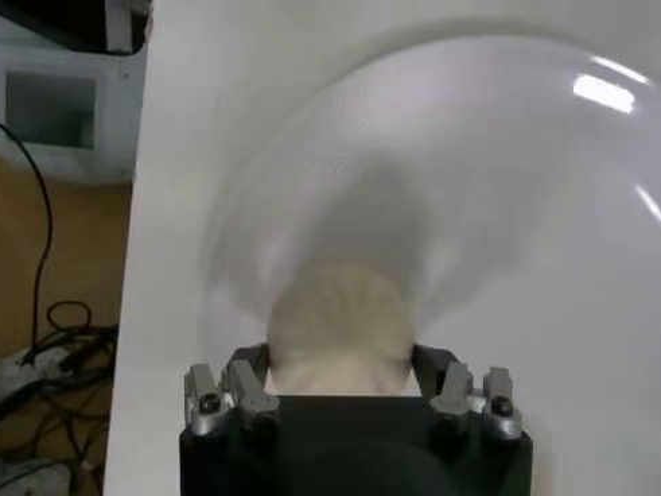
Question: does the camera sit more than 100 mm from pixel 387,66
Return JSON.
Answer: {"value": true}

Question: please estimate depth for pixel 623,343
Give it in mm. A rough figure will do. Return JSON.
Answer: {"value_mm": 254}

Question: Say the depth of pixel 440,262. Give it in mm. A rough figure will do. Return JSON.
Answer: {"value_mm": 255}

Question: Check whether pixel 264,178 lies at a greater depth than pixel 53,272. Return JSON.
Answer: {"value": false}

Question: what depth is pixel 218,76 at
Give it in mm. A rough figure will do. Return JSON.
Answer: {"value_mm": 260}

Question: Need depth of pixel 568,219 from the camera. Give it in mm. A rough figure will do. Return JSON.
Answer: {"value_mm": 253}

